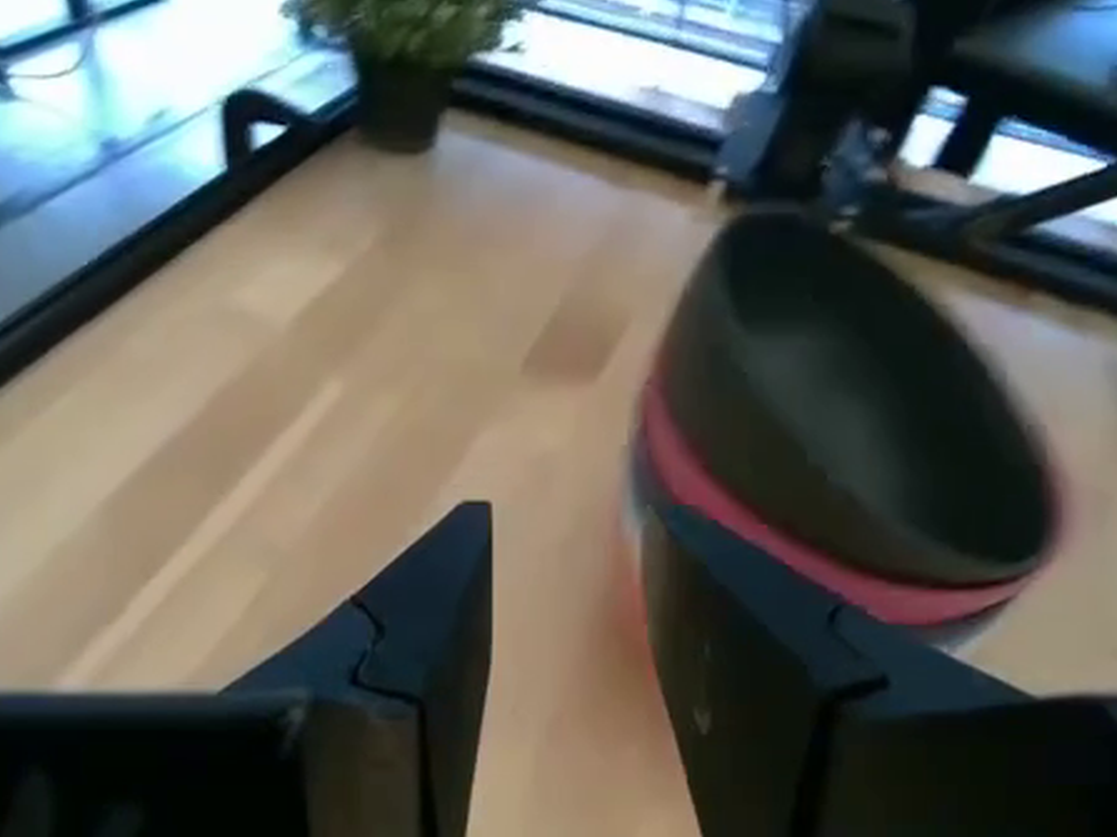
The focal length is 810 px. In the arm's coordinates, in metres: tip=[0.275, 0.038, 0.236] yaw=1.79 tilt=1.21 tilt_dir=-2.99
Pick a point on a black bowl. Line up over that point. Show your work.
Black bowl: pixel (850, 428)
Spot straight below the gripper: below the image
Gap right in the image ~ 0.159 m
Gap up in the image ~ 0.178 m
Image right, in the arm's axes = (cos(yaw), sin(yaw)) = (cos(1.79), sin(1.79)) = (-0.217, 0.976)
Image up, in the arm's axes = (-sin(yaw), cos(yaw)) = (-0.976, -0.217)
Move = gap right * image right + gap up * image up = 0.159 * (-0.217, 0.976) + 0.178 * (-0.976, -0.217) = (-0.208, 0.117) m
Target = tip + move = (0.275, 0.038) + (-0.208, 0.117) = (0.067, 0.155) m
Length of the move = sqrt((-0.208)**2 + 0.117**2) = 0.239 m
Lined up to begin with (within 0.02 m)? 0.239 >= 0.02, so no
